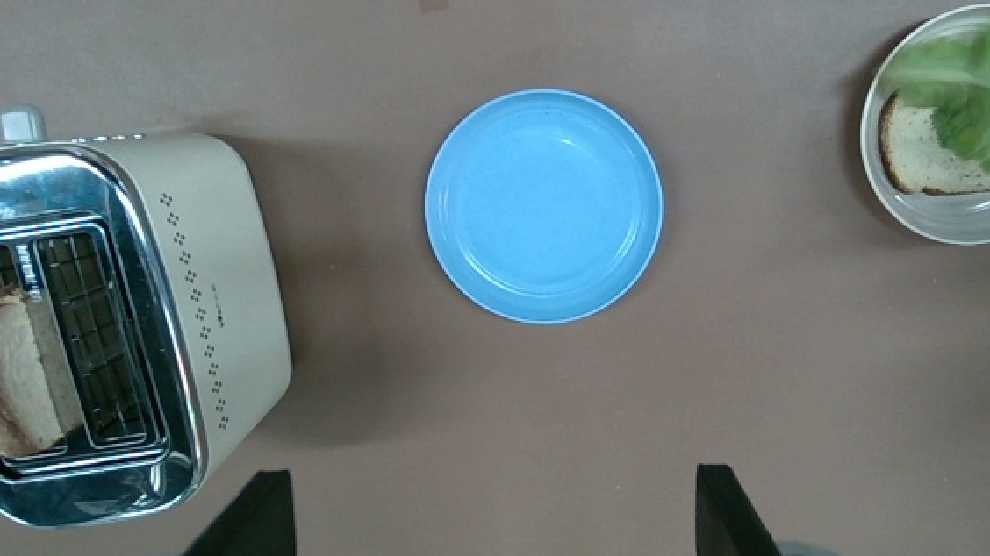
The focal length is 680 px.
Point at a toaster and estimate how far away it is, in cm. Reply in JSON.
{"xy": [129, 235], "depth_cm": 41.3}
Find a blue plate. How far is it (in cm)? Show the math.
Position in the image: (543, 200)
Edges: (440, 154), (649, 258)
Span in the image = √((649 − 440)² + (258 − 154)²) = 233 px
Physical span ≈ 19.8 cm
Distance from the camera = focal length × physical span / span in the image = 680 × 19.8 / 233 = 57.8 cm
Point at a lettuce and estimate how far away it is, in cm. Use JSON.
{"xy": [983, 78], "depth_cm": 55.5}
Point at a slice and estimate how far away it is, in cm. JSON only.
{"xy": [920, 165], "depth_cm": 57.1}
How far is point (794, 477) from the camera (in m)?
0.64
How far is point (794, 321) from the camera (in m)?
0.61
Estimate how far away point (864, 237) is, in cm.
60.0
